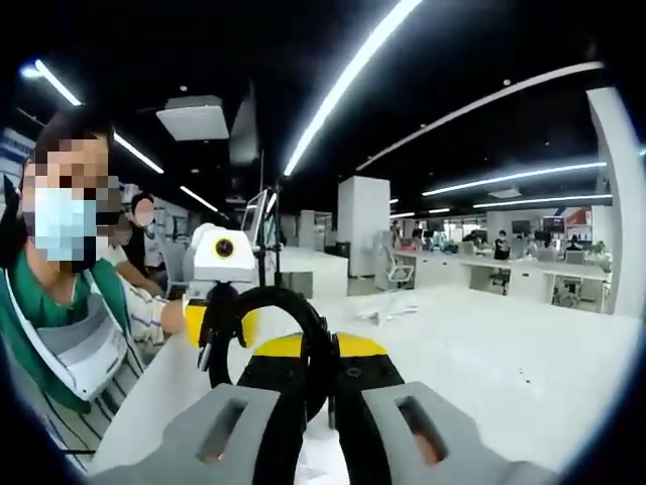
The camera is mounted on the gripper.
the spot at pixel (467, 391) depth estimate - 21.0 cm
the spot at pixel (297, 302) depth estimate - 11.7 cm
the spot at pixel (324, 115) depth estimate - 240.3 cm
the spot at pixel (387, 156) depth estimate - 411.4 cm
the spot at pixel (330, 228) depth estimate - 569.6 cm
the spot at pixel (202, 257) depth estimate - 23.2 cm
